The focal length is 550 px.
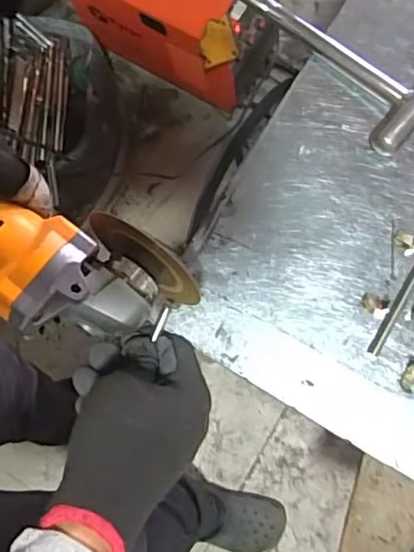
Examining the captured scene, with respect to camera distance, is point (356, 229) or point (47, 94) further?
point (47, 94)

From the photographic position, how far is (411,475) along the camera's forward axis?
41.5cm

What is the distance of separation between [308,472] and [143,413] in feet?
3.276

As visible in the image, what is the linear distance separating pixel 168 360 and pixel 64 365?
987 millimetres

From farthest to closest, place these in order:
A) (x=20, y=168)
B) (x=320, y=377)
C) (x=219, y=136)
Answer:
1. (x=219, y=136)
2. (x=320, y=377)
3. (x=20, y=168)

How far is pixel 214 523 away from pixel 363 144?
36.93 inches

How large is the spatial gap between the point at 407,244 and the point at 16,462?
0.821 m

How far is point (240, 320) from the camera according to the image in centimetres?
44.8

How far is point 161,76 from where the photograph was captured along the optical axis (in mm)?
1429

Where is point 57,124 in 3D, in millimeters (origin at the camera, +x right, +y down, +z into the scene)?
(-354, -357, 1309)

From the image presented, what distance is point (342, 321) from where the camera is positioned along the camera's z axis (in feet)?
1.444

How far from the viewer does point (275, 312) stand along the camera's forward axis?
1.463 ft

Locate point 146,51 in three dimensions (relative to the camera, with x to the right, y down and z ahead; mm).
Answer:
(-149, -544, 1316)

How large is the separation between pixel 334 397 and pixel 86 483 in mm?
190

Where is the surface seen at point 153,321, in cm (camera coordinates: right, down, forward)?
(-4.2, 3.6, 45.4)

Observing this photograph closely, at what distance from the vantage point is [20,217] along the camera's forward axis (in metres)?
0.369

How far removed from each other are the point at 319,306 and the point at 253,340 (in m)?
0.059

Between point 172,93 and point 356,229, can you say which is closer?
point 356,229

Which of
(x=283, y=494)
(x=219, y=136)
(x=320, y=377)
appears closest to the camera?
(x=320, y=377)

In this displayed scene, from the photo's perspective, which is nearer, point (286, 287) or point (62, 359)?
point (286, 287)

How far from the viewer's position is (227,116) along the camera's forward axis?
1427mm

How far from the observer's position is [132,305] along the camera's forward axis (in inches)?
14.62

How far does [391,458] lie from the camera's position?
1.372 feet
